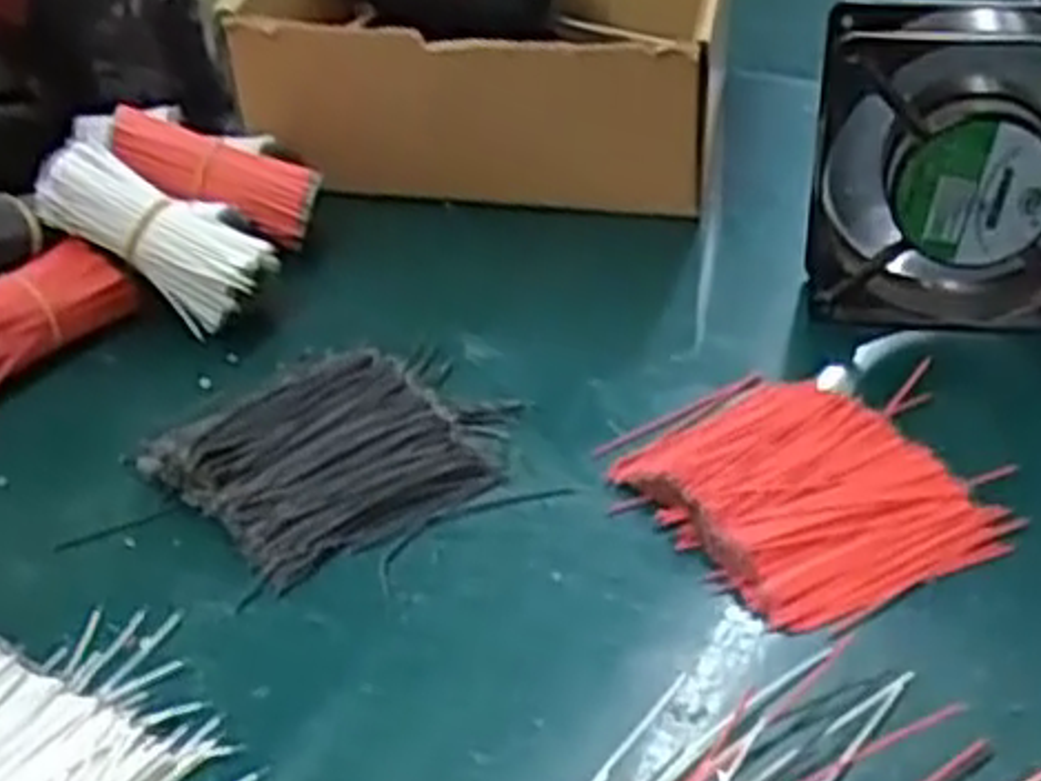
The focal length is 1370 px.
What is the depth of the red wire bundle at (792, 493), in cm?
46.9
